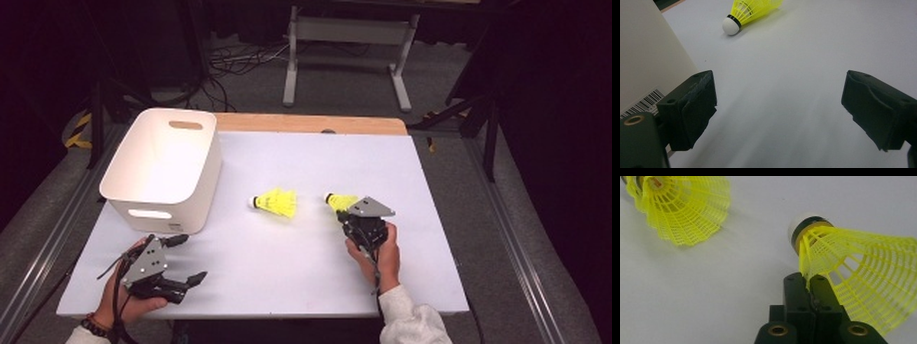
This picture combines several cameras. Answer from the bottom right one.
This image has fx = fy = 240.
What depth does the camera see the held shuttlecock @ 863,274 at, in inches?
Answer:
About 6.0 inches from the camera.
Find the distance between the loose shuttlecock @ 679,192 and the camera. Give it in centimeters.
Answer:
It's roughly 19.5 centimeters from the lens.
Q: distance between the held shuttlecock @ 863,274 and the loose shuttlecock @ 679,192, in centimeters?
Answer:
My estimate is 15.3 centimeters.
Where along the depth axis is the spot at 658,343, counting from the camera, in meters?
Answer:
Looks like 0.133 meters.
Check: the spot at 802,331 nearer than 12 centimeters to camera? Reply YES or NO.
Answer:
YES
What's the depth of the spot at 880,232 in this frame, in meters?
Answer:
About 0.208 meters.
